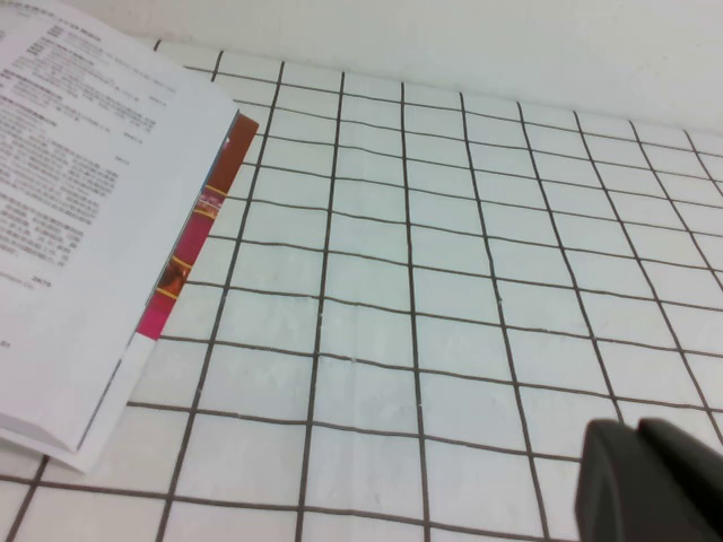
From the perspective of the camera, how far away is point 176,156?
1.335ft

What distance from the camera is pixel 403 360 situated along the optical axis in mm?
326

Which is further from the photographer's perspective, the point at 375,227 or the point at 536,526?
the point at 375,227

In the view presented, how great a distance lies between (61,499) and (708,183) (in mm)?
483

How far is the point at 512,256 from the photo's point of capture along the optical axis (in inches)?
15.95

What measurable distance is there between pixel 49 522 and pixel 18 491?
0.017 meters

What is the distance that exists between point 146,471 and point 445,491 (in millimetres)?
117

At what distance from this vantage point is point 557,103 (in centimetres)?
57.0

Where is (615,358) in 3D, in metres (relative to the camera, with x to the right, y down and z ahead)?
(0.131, 0.037, 0.354)

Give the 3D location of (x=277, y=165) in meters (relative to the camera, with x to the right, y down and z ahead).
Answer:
(-0.052, -0.076, 0.434)

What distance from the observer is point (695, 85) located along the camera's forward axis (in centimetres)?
55.7

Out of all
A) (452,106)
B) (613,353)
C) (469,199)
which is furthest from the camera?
(452,106)

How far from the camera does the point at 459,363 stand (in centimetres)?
33.1

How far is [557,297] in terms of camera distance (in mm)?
383

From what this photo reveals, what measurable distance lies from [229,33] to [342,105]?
0.111m

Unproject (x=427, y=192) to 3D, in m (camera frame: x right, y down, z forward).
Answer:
(0.044, -0.060, 0.442)

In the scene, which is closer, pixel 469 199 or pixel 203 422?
pixel 203 422

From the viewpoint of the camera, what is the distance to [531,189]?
18.43 inches

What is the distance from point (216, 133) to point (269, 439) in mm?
234

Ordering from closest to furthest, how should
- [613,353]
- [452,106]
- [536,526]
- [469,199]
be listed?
1. [536,526]
2. [613,353]
3. [469,199]
4. [452,106]

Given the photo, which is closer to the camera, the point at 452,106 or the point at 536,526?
the point at 536,526

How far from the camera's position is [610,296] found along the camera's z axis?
15.44 inches

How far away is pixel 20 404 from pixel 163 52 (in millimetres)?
344
